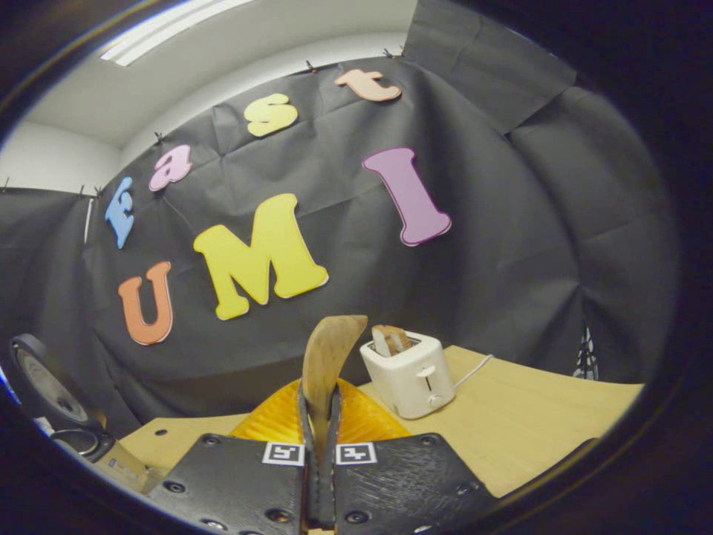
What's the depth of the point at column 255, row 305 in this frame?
In camera coordinates, the point at column 255, row 305 has a depth of 623 mm.
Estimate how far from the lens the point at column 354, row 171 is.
Along the camera's viewing axis, the point at column 354, row 171 is 648 mm out.
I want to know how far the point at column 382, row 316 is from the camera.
Looking through the camera, the point at column 382, row 316 is about 615 mm away.
